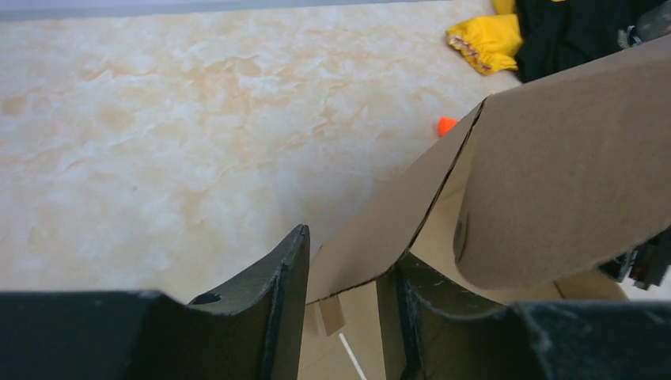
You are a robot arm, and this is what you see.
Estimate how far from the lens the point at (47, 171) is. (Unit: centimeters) 26.9 cm
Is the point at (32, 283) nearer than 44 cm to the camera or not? Yep
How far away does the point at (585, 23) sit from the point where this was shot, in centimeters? 52.9 cm
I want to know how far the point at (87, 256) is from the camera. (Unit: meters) 0.257 m
